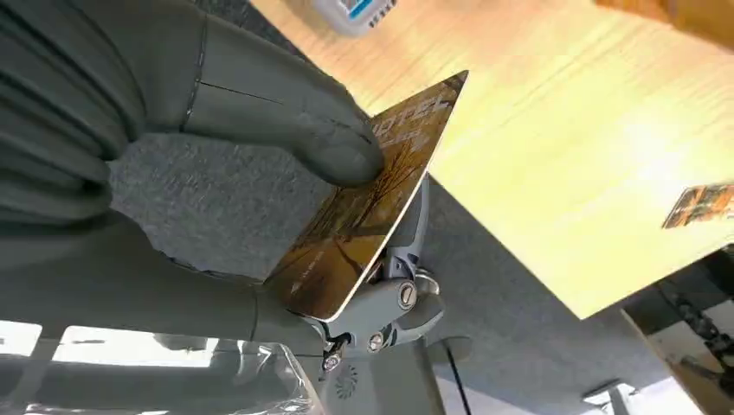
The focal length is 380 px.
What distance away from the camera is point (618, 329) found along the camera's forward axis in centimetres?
221.6

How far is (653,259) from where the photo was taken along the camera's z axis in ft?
1.392

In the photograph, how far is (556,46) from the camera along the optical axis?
0.244m

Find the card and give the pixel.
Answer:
[363,207]

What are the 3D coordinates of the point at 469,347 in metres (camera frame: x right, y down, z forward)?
(0.570, 0.773, 2.086)

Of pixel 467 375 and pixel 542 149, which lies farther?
pixel 467 375

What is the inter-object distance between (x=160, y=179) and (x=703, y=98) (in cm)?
121.6

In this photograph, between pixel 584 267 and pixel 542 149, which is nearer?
pixel 542 149

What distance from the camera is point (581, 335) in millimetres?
2201

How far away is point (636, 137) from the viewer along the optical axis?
304 mm

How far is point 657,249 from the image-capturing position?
1.352ft

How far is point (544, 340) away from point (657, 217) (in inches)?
81.87

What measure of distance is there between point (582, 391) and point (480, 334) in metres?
1.424

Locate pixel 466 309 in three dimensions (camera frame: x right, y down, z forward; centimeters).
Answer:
(48.7, 48.6, 183.2)

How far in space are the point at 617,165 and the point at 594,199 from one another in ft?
0.121

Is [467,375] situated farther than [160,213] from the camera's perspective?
Yes

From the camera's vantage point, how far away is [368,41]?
0.740ft

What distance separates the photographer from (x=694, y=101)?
290mm
